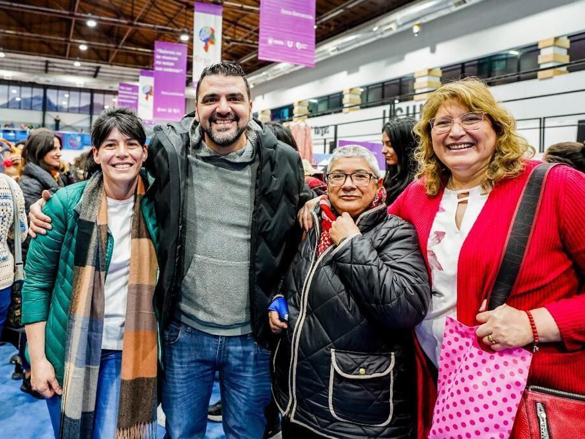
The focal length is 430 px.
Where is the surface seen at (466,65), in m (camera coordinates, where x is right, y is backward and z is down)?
(4.66, -11.59, -4.10)

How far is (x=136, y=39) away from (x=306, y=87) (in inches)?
315

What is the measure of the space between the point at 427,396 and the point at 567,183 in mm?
869

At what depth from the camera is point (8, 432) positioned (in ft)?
9.46

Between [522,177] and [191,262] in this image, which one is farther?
[191,262]

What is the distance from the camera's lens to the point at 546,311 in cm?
127

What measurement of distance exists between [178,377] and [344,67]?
47.0ft

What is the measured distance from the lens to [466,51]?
10734 mm

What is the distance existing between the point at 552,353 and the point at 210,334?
1263 millimetres

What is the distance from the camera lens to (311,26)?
6.51 meters

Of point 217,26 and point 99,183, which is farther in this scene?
point 217,26

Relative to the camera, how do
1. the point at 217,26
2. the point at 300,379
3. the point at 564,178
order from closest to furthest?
1. the point at 564,178
2. the point at 300,379
3. the point at 217,26

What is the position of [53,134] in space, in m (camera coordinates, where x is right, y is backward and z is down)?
(-2.10, -3.79, -0.75)

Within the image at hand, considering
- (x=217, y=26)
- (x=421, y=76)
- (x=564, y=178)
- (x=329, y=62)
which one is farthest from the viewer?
(x=329, y=62)

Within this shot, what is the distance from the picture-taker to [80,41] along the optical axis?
55.1ft

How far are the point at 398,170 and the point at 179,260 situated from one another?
151 cm

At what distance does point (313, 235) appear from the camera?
173 centimetres

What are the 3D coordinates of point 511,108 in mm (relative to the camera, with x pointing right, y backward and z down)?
(4761, -9409, -2408)

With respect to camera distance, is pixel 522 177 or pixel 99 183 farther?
pixel 99 183

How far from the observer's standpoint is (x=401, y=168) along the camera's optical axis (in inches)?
105

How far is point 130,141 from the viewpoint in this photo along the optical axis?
1769 mm

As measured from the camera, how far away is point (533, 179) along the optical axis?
1360mm

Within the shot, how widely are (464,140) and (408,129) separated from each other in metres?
1.24
